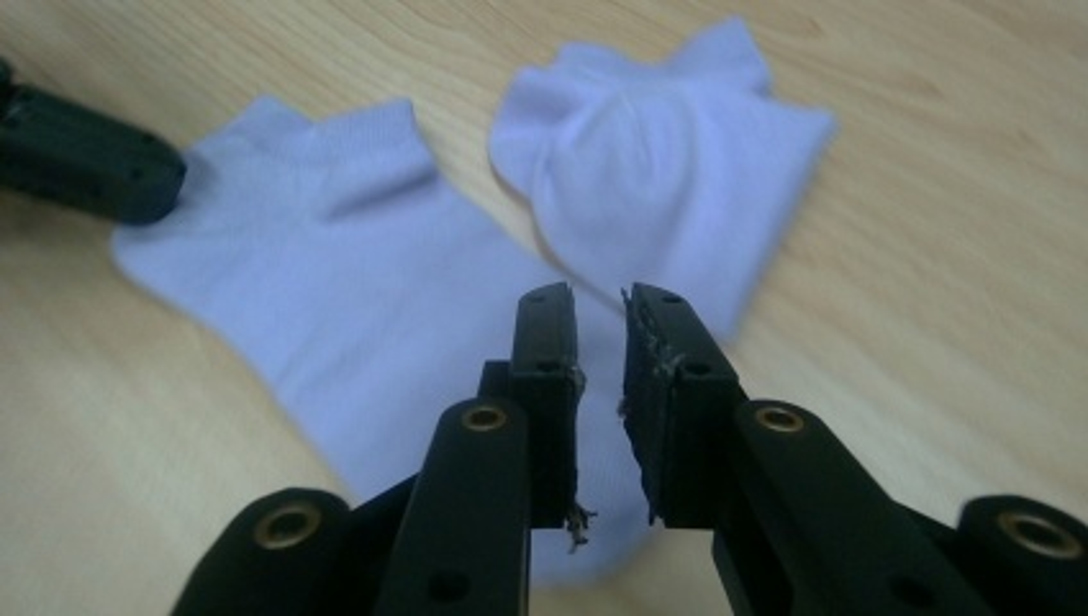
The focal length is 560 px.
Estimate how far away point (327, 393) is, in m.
0.15
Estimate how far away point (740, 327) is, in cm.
16.8
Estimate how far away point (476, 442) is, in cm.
6.5
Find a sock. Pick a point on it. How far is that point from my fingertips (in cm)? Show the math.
Where the fingertips would meet: at (587, 340), depth ≈ 11.2 cm
Sock: at (655, 155), depth ≈ 16.6 cm
Ahead = object depth - fingertip depth = 16.6 - 11.2 = 5.4 cm
Right of the fingertips ≈ 2.5 cm
Down from the fingertips ≈ -5.2 cm
Distance = √(ahead² + right² + down²) = √(5.4² + 2.5² + (-5.2)²) = 7.9 cm
